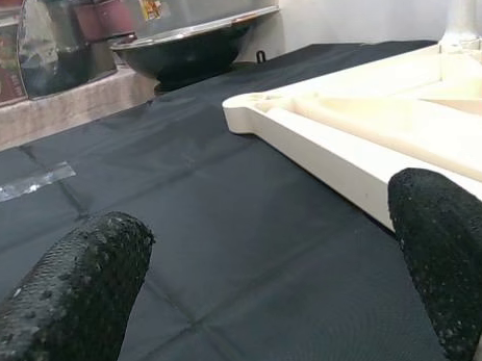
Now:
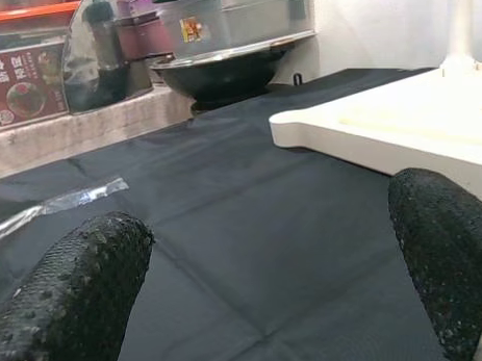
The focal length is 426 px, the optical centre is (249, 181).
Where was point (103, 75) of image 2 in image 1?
[63, 57]
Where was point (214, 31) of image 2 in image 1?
[174, 9]
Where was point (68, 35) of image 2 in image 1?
[21, 16]
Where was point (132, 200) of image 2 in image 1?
[78, 186]
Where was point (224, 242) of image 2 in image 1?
[166, 227]
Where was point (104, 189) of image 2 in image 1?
[49, 177]
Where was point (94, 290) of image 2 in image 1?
on the gripper
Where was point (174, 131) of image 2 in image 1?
[131, 114]
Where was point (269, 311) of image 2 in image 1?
[201, 297]
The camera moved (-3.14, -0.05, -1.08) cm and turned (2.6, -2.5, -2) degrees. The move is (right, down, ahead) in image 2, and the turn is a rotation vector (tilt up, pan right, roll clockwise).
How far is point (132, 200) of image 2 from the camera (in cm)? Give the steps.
In image 1: (78, 186)
Lens distortion: small
Corrected for the turn = (78, 186) rotated by (-2.6, 2.5, 2) degrees = (99, 200)
Parallax in x = 99 - 132 = -33 px
Pixels from centre = 99 - 249 = -150 px
Depth = (focal length * move right - pixels from centre * move ahead) / parallax = (426 * (-3.14) - (-150) * (-1.08)) / (-33) = (-1337.64 - 162) / (-33) = -1499.64 / (-33) = 45.4 cm
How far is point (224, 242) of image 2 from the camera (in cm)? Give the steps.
In image 1: (166, 227)
Lens distortion: small
Corrected for the turn = (166, 227) rotated by (-2.6, 2.5, 2) degrees = (183, 244)
Parallax in x = 183 - 224 = -41 px
Pixels from centre = 183 - 249 = -66 px
Depth = (focal length * move right - pixels from centre * move ahead) / parallax = (426 * (-3.14) - (-66) * (-1.08)) / (-41) = (-1337.64 - 71.28) / (-41) = -1408.92 / (-41) = 34.4 cm
